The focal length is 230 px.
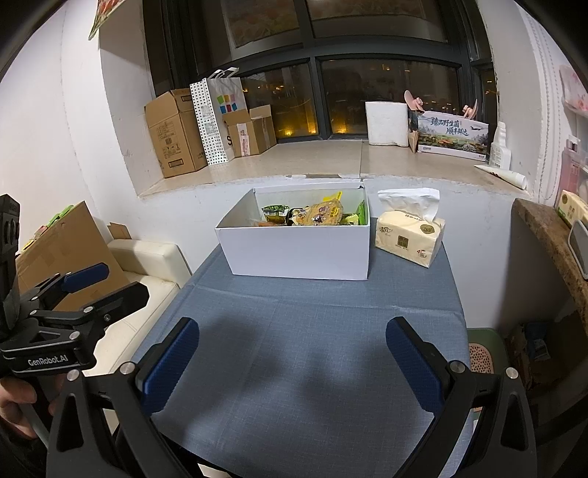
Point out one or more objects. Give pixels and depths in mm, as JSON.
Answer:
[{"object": "yellow tissue pack", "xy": [410, 235], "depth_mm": 396}, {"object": "round yellow biscuit pack", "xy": [322, 214], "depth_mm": 413}]

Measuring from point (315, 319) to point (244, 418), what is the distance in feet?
0.645

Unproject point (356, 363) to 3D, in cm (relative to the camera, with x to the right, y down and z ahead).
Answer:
(9.6, 15.6, 28.7)

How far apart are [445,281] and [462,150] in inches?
23.48

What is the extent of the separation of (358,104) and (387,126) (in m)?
0.249

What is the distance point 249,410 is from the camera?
25.2cm

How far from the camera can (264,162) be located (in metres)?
0.757

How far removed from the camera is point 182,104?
2.327ft

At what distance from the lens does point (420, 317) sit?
321 millimetres

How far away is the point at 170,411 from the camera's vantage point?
0.818ft

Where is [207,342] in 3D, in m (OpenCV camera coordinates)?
(-0.142, 0.153, 0.354)

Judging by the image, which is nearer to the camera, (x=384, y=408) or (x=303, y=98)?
(x=384, y=408)

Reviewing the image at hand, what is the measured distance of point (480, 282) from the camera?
56.0cm

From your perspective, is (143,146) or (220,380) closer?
(220,380)

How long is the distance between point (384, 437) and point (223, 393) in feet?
0.755

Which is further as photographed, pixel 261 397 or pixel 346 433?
pixel 261 397

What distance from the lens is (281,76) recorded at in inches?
33.42

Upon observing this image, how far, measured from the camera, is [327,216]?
1.305 feet
